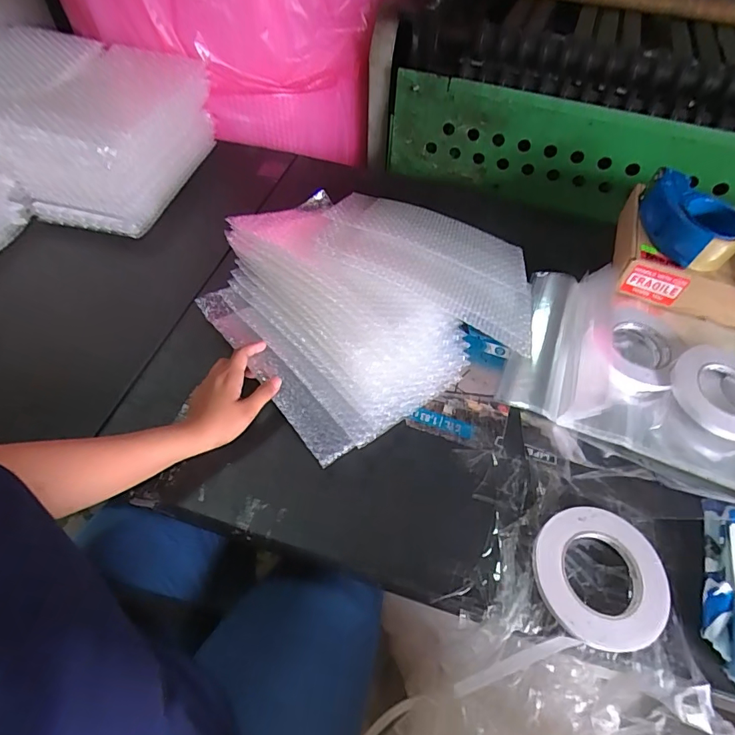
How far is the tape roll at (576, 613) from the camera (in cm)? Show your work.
Edges: (601, 508), (601, 650)
Physical size ≈ 14.4 cm
Apparent size = 650 − 508 = 142 px
Focal length ≈ 450 px
Distance = focal length × physical size ÷ apparent size = 450 × 14.4 ÷ 142 = 45.6 cm
